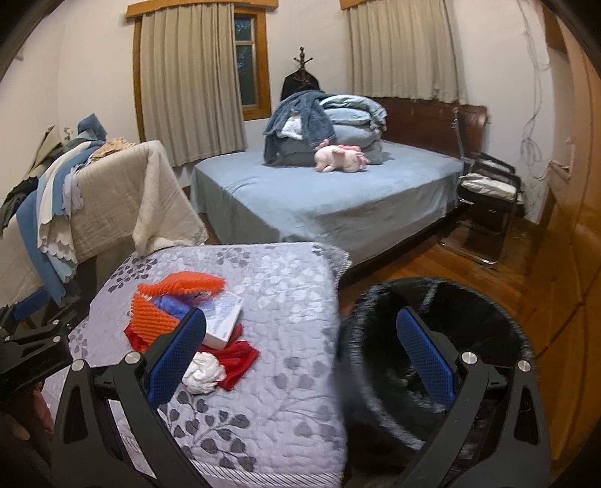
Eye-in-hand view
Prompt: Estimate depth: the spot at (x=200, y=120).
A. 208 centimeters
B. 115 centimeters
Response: A

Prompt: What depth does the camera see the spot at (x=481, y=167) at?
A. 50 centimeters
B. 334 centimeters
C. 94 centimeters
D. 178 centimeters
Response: C

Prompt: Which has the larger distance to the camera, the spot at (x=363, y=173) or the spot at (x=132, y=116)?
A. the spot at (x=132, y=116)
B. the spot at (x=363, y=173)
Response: A

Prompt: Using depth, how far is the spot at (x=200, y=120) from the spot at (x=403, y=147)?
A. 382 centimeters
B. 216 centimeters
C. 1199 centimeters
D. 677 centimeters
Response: B

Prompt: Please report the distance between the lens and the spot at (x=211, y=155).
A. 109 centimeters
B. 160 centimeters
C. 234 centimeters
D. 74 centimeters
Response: C

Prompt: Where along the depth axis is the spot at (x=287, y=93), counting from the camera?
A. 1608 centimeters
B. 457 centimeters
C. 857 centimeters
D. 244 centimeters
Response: D

